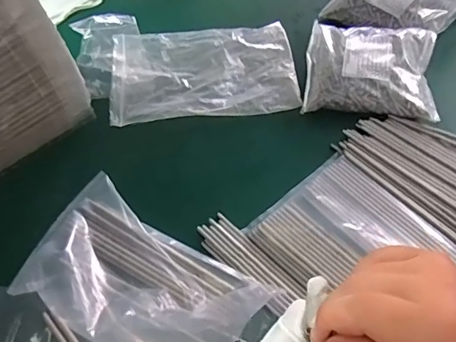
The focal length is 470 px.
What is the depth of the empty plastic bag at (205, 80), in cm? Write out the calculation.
Edge pixels: (111, 81), (294, 66)
Actual size: about 30.1 cm
Apparent size = sqrt((294 - 111)^2 + (81 - 66)^2) = 184 px
Depth = focal length * actual size / apparent size = 470 * 30.1 / 184 = 76.9 cm
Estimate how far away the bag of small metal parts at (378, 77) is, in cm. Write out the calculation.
Edge pixels: (301, 109), (437, 109)
Actual size: about 21.1 cm
Apparent size = 437 - 301 = 136 px
Depth = focal length * actual size / apparent size = 470 * 21.1 / 136 = 72.9 cm
